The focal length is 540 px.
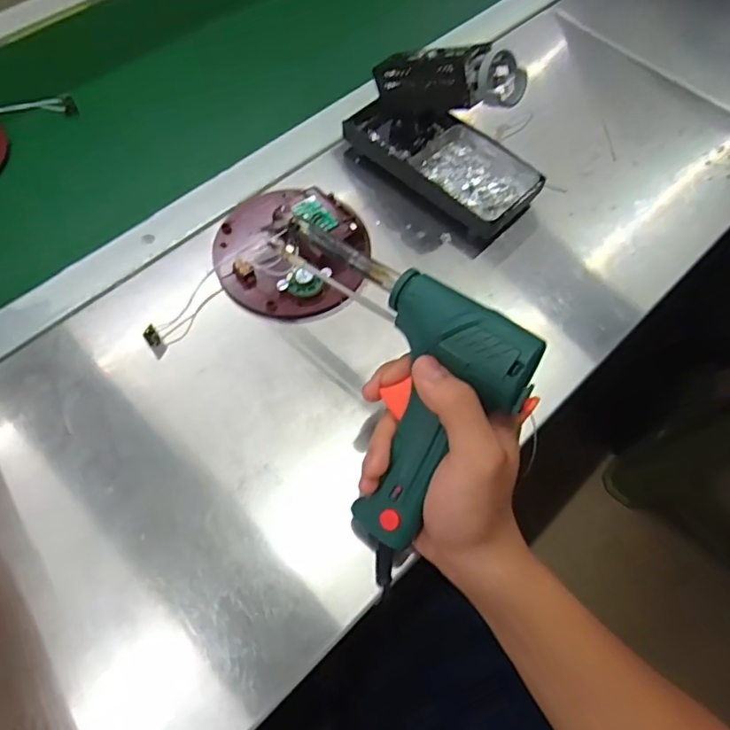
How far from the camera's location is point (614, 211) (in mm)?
472

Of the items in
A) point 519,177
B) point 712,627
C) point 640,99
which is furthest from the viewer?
point 712,627

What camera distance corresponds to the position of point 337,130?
1.566 feet

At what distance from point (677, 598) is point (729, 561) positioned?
17.6 centimetres

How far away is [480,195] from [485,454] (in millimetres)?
269

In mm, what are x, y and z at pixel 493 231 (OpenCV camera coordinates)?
(102, -106, 433)

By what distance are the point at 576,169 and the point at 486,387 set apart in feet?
1.08

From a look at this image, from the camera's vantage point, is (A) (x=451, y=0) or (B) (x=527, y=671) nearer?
(B) (x=527, y=671)

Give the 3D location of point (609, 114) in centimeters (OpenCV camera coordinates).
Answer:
(23.0, -23.5, 51.1)

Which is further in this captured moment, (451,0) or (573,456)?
(573,456)

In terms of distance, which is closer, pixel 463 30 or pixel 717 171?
pixel 717 171

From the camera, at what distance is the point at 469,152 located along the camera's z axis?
1.593 feet

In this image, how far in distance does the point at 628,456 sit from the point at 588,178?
770 millimetres

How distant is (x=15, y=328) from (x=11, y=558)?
0.18 metres

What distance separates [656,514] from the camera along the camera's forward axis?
3.611 feet

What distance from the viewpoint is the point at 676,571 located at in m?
1.13

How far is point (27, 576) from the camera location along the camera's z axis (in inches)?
16.74

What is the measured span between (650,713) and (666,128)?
1.574ft

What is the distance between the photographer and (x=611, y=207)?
0.47 m

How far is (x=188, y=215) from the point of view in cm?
45.1

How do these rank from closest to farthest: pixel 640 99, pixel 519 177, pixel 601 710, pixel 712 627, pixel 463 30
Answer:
pixel 601 710, pixel 519 177, pixel 640 99, pixel 463 30, pixel 712 627

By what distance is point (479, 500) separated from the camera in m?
0.27

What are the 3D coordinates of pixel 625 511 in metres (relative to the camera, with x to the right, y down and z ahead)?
(0.554, 0.312, 1.155)
